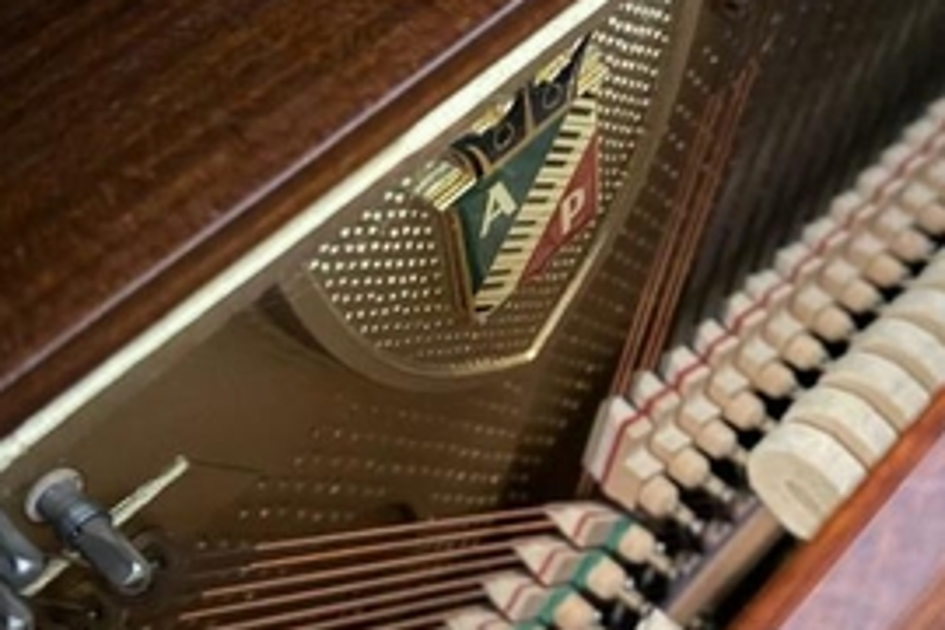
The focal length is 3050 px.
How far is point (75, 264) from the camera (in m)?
0.646
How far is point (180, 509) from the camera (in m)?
0.864
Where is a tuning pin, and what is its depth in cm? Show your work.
Pixel: (89, 530)
Edge pixels: (36, 481), (145, 589)
Size in pixels = √((145 − 36)² + (589 − 481)²) = 153 px
Actual size ≈ 3.8 cm
Distance from the camera = focal length × actual size ÷ size in pixels = 3050 × 3.8 ÷ 153 = 75.8 cm
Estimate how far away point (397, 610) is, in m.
0.974
